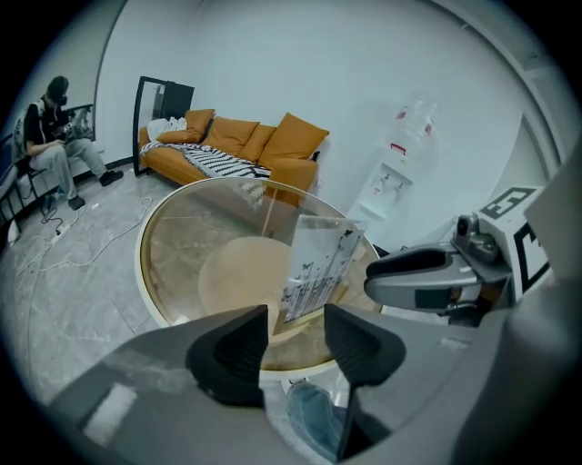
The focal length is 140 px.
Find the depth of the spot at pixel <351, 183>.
100.4 cm.
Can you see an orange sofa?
Yes.
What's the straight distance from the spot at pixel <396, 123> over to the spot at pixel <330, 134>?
46.1 cm.
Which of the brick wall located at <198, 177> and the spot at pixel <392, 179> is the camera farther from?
Can't see any brick wall.
